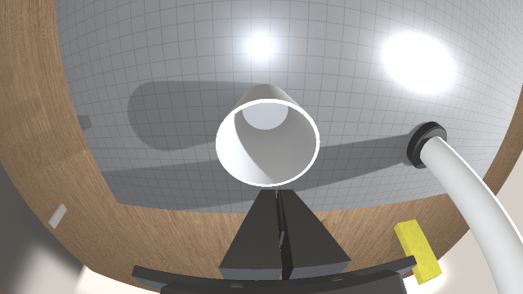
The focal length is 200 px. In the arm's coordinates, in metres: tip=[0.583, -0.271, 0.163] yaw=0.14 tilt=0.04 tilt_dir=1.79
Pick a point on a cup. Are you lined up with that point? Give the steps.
Cup: pixel (267, 138)
Going straight down, the gripper lands at: (266, 99)
Gap right in the picture ~ 0.002 m
Gap up in the picture ~ -0.045 m
Picture right, in the arm's axes = (cos(yaw), sin(yaw)) = (cos(0.14), sin(0.14)) = (0.990, 0.140)
Picture up, in the arm's axes = (-sin(yaw), cos(yaw)) = (-0.140, 0.990)
Move = gap right * picture right + gap up * picture up = 0.002 * (0.990, 0.140) + (-0.045) * (-0.140, 0.990) = (0.008, -0.044) m
Goal = tip + move = (0.583, -0.271) + (0.008, -0.044) = (0.591, -0.315) m
Length of the move = sqrt(0.008**2 + (-0.044)**2) = 0.045 m
Lined up (within 0.02 m)? 0.045 >= 0.02, so no
